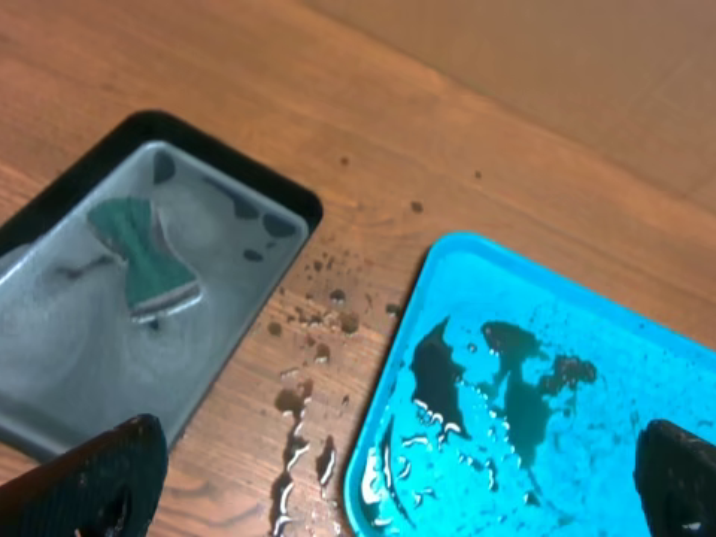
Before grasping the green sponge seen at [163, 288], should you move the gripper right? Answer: No
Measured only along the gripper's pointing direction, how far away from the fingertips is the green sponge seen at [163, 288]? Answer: 251 millimetres
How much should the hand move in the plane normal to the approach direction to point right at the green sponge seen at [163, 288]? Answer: Left by 180 millimetres, down by 102 millimetres
